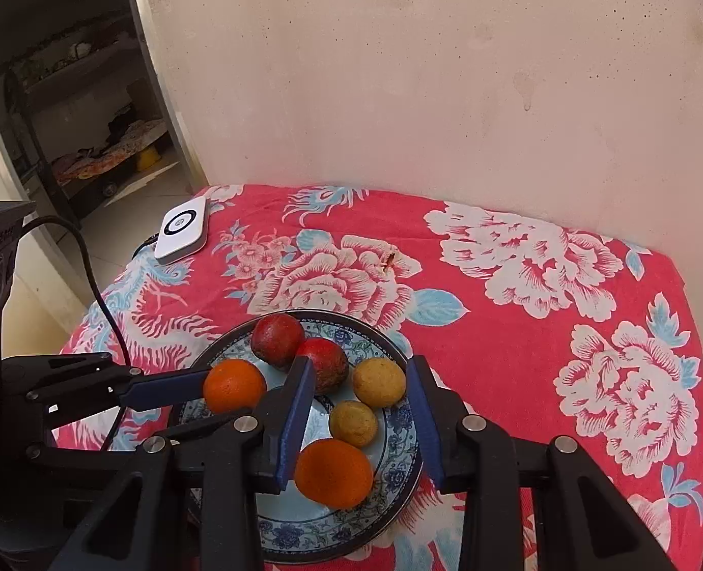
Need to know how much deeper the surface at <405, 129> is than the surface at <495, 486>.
about 7.3 inches
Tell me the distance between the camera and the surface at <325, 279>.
about 9.0 inches
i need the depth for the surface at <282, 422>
about 3.2 inches
